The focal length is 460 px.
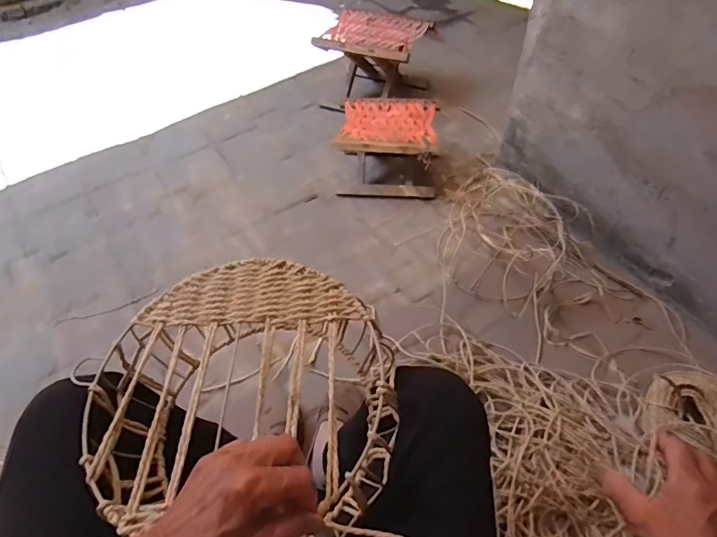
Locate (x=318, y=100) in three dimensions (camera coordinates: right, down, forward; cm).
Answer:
(-14.3, -60.2, 167.2)

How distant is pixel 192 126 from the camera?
1638 millimetres

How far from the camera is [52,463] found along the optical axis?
0.45 m

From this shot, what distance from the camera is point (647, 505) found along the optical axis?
35.2 centimetres

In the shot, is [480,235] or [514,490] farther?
[480,235]

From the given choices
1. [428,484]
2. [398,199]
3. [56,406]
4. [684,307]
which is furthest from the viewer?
[398,199]

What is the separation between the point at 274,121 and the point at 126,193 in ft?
1.84

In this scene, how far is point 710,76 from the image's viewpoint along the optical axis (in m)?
0.82

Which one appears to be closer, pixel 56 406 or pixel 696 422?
pixel 56 406

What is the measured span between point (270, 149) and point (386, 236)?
53.6 centimetres

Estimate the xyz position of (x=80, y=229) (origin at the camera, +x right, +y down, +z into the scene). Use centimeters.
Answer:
(-78.3, -10.9, 129.4)

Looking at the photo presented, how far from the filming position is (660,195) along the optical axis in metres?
0.99

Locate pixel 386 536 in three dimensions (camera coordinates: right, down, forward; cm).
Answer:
(2.1, 20.3, 34.7)

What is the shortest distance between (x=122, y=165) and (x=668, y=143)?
4.777 ft

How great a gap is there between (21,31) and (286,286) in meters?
2.61

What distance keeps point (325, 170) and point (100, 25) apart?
172.5 centimetres

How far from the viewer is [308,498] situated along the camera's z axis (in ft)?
1.09

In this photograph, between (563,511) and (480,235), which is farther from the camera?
(480,235)

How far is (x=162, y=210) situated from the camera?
4.376ft

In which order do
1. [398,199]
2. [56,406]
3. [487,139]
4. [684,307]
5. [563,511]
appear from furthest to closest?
[487,139] → [398,199] → [684,307] → [563,511] → [56,406]

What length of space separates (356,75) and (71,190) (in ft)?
3.26

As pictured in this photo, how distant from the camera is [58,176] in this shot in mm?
1410

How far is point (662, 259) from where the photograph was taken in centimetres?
106.5
